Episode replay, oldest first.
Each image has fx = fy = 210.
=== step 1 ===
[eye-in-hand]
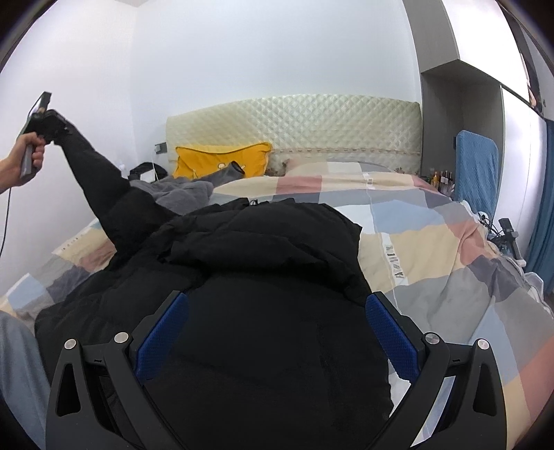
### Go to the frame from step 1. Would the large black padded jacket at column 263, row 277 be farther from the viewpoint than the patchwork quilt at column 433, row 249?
No

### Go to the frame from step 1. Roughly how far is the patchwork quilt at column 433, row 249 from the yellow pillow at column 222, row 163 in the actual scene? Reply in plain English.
A string stretched from the patchwork quilt at column 433, row 249 to the yellow pillow at column 222, row 163 would measure 113.4 cm.

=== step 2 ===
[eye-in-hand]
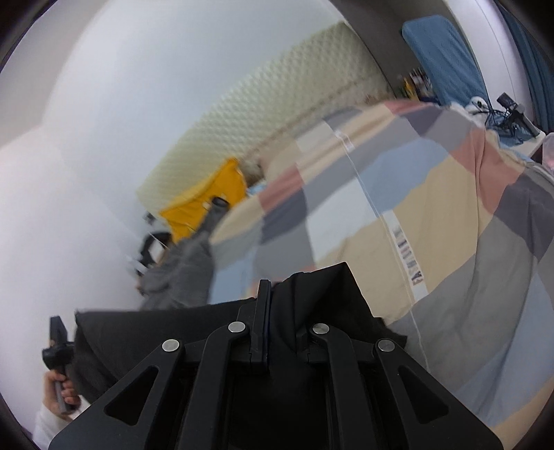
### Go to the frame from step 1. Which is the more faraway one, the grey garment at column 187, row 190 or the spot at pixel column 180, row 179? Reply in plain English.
Checking the grey garment at column 187, row 190 against the spot at pixel column 180, row 179, the farther from the camera turns out to be the spot at pixel column 180, row 179.

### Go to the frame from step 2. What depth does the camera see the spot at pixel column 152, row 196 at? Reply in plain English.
In camera coordinates, the spot at pixel column 152, row 196 has a depth of 131.4 cm.

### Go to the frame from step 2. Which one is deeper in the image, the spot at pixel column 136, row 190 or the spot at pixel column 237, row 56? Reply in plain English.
Comparing the spot at pixel column 237, row 56 with the spot at pixel column 136, row 190, the object at greater depth is the spot at pixel column 136, row 190.

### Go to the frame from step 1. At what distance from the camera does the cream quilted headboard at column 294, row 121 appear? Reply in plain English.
The photo places the cream quilted headboard at column 294, row 121 at a depth of 116.3 cm.

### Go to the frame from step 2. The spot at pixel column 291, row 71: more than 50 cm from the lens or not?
Yes

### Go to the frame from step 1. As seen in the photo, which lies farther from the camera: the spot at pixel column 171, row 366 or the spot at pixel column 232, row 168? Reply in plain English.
Out of the spot at pixel column 171, row 366 and the spot at pixel column 232, row 168, the one further from the camera is the spot at pixel column 232, row 168.

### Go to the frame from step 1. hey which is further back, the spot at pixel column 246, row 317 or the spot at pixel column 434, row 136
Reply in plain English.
Between the spot at pixel column 246, row 317 and the spot at pixel column 434, row 136, the one lying at greater depth is the spot at pixel column 434, row 136.

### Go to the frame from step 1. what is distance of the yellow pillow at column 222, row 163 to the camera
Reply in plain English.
Looking through the camera, the yellow pillow at column 222, row 163 is about 118.8 cm away.

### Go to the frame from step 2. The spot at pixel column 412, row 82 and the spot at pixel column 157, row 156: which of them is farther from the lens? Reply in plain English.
Of the spot at pixel column 412, row 82 and the spot at pixel column 157, row 156, the more remote from the camera is the spot at pixel column 157, row 156.

